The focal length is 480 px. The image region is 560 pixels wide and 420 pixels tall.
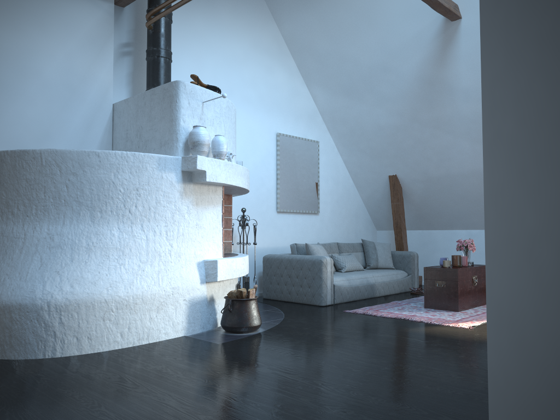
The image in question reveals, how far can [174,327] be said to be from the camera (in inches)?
164

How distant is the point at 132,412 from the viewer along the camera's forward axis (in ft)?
7.99

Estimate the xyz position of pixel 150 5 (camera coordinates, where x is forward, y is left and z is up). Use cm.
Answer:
(539, 144, 227)

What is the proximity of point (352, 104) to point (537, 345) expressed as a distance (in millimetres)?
7134

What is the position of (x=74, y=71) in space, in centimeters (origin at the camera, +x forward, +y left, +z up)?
(496, 210, 141)

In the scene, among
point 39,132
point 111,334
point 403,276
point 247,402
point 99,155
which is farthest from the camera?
point 403,276

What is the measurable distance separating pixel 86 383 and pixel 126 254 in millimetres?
1264

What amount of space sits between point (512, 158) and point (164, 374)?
2.77 metres

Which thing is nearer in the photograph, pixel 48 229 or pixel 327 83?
pixel 48 229

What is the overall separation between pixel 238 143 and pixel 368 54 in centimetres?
224

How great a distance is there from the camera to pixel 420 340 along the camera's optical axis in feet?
13.3

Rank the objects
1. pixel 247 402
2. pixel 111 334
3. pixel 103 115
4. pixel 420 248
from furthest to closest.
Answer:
1. pixel 420 248
2. pixel 103 115
3. pixel 111 334
4. pixel 247 402

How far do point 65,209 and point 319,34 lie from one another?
15.3 ft

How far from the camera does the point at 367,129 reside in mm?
7731

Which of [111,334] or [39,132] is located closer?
[111,334]

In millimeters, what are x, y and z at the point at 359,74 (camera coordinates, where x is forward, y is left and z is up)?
(7166, -1168, 2000)

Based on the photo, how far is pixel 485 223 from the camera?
0.91m

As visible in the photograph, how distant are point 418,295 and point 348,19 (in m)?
4.03

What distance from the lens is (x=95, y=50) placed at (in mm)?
5123

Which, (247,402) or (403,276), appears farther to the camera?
(403,276)

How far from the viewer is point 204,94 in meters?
4.67

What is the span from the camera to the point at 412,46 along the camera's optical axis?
6436 millimetres

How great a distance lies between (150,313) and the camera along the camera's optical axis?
399 cm
